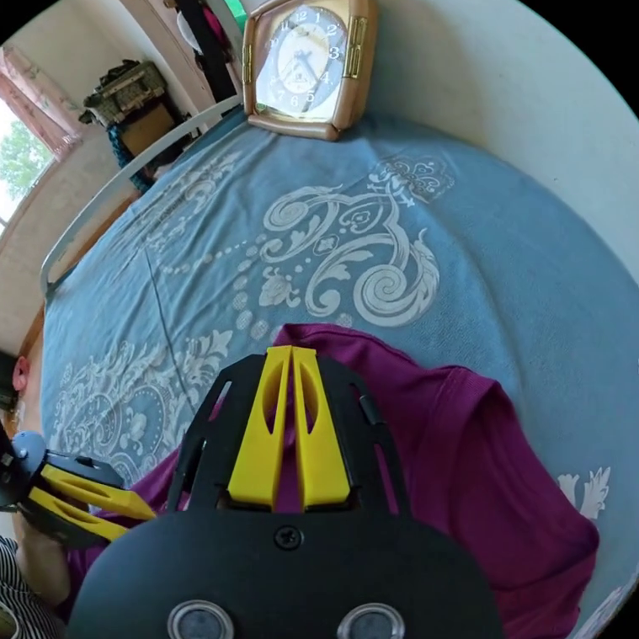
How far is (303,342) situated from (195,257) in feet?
1.075

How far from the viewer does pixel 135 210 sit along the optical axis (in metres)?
0.695

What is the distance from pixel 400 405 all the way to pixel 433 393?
0.037 metres

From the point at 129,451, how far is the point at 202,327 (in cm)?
26.4

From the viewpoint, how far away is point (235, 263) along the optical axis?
402 mm

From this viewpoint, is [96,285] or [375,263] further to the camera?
[96,285]

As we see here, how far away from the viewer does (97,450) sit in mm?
288

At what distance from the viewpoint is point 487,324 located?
26.1 cm

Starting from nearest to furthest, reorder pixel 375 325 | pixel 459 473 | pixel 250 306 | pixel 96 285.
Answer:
pixel 459 473, pixel 375 325, pixel 250 306, pixel 96 285

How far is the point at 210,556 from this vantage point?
1.20 inches

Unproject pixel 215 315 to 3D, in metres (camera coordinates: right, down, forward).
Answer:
(-0.168, -0.010, 0.361)

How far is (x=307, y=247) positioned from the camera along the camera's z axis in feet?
1.240

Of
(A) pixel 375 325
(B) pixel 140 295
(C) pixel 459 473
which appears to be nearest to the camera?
(C) pixel 459 473

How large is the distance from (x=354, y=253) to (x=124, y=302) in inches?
20.97

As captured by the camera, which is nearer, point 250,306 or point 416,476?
point 416,476

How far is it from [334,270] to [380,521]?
0.325 m

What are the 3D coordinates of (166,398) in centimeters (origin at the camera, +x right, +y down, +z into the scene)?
(-24.4, 12.0, 31.0)

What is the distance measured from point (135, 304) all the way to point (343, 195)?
49.4cm

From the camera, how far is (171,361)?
1.114ft

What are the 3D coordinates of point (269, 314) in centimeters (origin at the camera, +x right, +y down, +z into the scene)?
(-7.1, -0.8, 33.7)

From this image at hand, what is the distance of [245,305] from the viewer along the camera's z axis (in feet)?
1.164

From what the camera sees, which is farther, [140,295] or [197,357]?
[140,295]

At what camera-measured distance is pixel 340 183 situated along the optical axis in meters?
0.444
